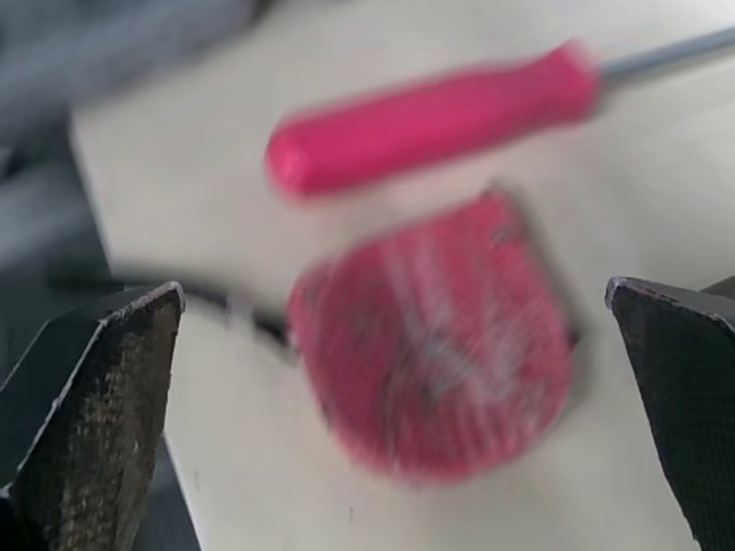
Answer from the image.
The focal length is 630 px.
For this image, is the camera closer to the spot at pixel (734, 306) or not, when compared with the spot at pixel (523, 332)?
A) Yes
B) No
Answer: A
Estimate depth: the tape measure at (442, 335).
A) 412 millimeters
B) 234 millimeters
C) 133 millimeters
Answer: C
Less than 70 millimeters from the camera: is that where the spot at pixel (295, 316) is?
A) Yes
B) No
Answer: B
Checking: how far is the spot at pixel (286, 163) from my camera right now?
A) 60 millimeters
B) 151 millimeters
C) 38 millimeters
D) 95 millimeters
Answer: B
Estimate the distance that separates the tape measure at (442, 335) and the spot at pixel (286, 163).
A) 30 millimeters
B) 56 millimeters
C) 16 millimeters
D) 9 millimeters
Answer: B
